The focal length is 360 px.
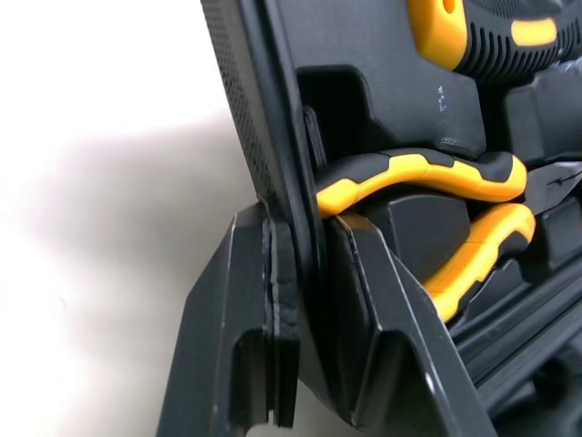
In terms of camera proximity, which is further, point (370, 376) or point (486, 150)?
point (486, 150)

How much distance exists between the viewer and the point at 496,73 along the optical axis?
0.369 ft

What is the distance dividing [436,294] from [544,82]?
3.68 inches

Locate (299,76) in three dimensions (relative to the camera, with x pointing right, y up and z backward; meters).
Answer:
(0.002, 0.031, -0.078)

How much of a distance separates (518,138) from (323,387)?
110mm

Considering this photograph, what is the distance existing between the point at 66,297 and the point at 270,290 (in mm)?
89

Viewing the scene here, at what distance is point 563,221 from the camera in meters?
0.143

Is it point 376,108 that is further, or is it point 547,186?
point 547,186

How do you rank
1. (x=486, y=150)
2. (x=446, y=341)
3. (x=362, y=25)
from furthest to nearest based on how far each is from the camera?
(x=486, y=150) → (x=362, y=25) → (x=446, y=341)

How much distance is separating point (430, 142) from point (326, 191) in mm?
39

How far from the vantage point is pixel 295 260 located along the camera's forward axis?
0.220ft

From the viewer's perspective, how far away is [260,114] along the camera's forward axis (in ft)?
0.228

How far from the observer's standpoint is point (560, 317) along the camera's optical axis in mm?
125

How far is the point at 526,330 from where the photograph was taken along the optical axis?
11.6cm

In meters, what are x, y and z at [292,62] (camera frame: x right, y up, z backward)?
(0.000, 0.030, -0.069)

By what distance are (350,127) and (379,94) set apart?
11 millimetres

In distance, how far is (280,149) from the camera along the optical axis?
0.068 metres

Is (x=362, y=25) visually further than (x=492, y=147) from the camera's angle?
No

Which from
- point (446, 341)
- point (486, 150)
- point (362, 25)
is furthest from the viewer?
point (486, 150)

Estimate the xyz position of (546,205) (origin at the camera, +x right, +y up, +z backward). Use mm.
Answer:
(98, 5, -136)

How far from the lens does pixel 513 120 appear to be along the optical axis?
12.4 centimetres

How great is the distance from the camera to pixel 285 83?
68 mm

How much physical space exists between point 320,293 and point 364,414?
24mm
